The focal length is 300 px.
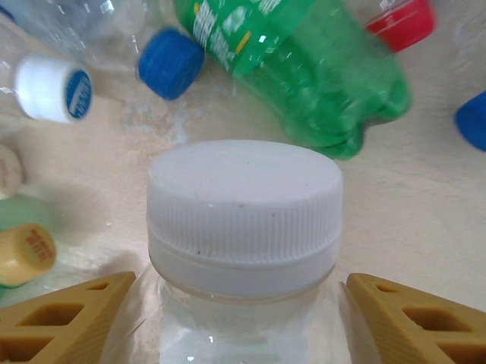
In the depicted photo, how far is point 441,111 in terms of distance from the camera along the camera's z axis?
179mm

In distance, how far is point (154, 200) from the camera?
6.6 centimetres

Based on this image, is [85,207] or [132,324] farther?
[85,207]

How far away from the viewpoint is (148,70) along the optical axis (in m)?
0.139

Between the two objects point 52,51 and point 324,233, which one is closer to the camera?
point 324,233

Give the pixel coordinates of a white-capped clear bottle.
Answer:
(243, 197)

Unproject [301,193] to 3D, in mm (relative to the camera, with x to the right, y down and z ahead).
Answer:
(13, 3, 63)

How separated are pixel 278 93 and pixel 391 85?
5.0 centimetres

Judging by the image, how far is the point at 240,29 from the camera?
12.1 cm

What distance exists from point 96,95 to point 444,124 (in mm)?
211

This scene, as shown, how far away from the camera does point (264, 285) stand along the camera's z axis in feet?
0.208

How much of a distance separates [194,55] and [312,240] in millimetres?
111

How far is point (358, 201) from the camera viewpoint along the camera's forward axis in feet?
0.611

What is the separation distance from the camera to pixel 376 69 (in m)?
0.132

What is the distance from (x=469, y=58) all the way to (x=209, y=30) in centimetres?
15.5

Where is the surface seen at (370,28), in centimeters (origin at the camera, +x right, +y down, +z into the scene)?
(6.4, -7.5, 14.7)

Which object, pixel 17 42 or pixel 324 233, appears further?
pixel 17 42

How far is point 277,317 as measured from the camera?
0.069m
